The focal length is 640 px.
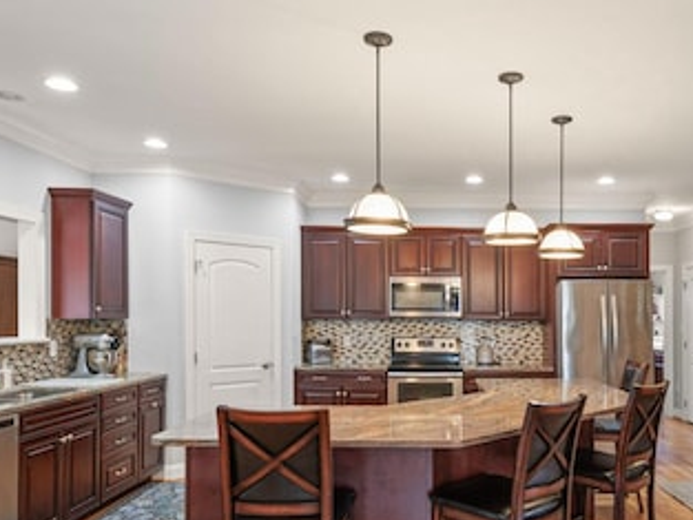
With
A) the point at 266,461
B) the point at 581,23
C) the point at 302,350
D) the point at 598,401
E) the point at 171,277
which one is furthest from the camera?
the point at 302,350

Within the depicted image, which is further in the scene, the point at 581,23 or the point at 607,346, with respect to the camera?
the point at 607,346

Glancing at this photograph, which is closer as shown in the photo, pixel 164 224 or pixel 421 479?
pixel 421 479

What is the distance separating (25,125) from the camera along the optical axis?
4670mm

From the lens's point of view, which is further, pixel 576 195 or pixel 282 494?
pixel 576 195

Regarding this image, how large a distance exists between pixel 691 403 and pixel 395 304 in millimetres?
4118

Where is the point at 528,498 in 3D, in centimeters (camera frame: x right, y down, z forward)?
(72, 95, 242)

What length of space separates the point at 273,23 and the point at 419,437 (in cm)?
189

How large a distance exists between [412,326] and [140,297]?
2657mm

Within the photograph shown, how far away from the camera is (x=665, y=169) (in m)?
5.26

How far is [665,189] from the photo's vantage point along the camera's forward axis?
6.04 meters

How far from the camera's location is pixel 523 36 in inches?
115

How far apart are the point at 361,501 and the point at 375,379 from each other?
3269 millimetres

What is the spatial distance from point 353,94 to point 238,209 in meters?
2.43

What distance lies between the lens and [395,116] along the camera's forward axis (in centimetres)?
414

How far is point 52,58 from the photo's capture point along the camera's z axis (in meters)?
3.50

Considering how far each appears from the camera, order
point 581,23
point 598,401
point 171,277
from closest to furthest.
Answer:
point 581,23 → point 598,401 → point 171,277

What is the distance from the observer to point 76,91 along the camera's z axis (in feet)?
13.1

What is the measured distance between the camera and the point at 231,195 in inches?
232

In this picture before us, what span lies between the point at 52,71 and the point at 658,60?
3.15m

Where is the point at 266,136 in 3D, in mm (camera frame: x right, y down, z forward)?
(-540, -874, 4745)

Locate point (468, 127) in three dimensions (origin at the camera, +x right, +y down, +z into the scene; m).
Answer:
(0.84, -0.89, 4.32)

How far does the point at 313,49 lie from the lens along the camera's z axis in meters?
3.17
